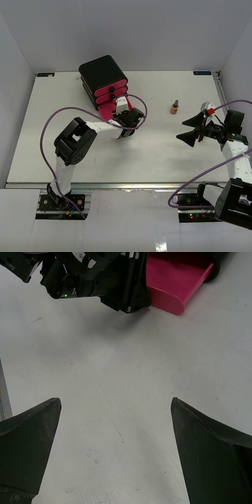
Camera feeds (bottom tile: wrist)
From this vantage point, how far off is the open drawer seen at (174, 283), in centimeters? 45 cm
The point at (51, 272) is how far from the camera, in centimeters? 26 cm
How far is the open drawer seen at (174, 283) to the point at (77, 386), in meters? 0.30 m
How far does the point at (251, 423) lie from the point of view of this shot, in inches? 11 in
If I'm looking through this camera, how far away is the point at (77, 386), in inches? 15 in
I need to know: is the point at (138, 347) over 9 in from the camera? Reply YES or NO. YES
